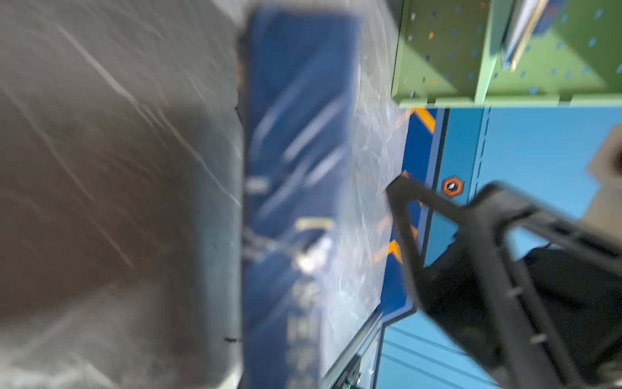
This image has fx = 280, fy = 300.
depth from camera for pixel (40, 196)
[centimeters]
8.5 centimeters
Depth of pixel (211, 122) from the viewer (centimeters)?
14.9 centimeters
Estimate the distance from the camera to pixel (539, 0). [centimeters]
15.6 centimeters
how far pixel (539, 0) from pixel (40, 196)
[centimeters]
23.2 centimeters
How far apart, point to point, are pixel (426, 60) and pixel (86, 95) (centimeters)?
47.4 centimeters
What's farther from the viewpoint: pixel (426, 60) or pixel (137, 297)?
Pixel (426, 60)
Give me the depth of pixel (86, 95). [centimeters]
9.5 centimeters
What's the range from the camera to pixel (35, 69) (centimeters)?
8.1 centimeters
